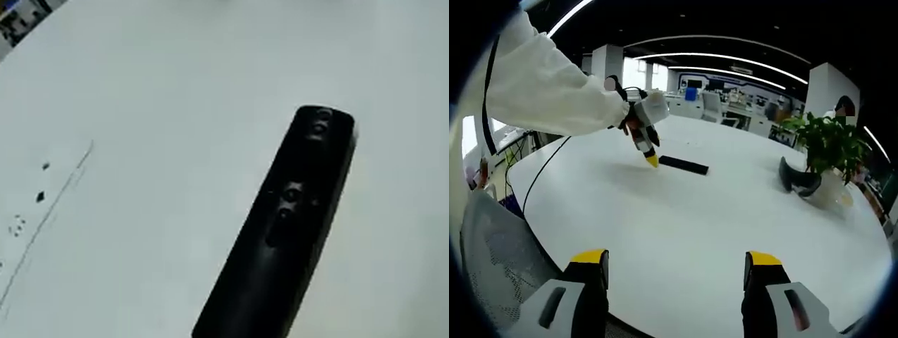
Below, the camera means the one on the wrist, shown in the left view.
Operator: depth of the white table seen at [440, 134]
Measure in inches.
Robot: That's 6.8 inches.
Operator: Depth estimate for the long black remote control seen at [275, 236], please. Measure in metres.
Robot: Around 0.146 metres.
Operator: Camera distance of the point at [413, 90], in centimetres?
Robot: The point at [413, 90] sits about 20.0 centimetres away.
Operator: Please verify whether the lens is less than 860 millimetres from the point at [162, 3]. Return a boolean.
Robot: true
